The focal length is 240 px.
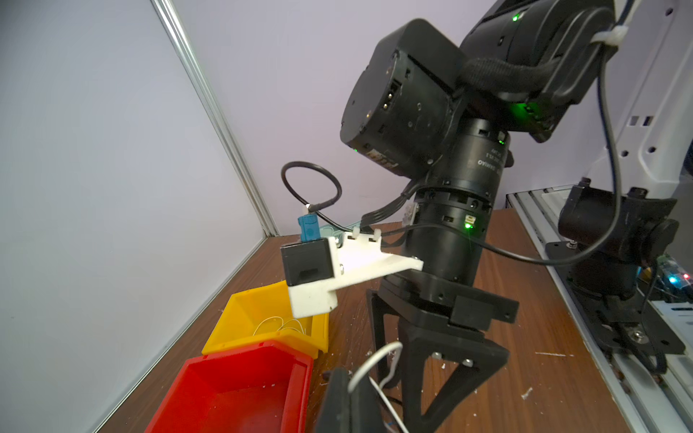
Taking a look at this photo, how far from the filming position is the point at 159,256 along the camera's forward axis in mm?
543

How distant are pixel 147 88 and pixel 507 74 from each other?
70.5 centimetres

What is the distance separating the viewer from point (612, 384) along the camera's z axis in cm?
26.0

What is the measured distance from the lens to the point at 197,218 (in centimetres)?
63.0

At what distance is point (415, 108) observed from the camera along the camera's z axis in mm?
127

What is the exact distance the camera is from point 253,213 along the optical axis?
0.806m

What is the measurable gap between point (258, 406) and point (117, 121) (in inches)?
22.41

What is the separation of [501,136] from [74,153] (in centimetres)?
64.1

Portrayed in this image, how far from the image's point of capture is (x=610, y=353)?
28.4 centimetres

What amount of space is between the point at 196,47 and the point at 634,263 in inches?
35.78

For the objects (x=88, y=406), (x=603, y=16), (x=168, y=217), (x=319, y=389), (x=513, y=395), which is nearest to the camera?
(x=603, y=16)

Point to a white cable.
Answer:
[378,356]

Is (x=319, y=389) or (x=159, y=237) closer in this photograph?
(x=319, y=389)

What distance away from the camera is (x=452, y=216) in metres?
0.151

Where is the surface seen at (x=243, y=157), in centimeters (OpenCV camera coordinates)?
(-31.4, -22.0, 73.4)

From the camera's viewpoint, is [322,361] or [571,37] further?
[322,361]

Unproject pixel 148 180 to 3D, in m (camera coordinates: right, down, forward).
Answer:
(-0.434, -0.113, 0.530)

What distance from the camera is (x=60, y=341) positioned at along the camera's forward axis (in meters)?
0.397
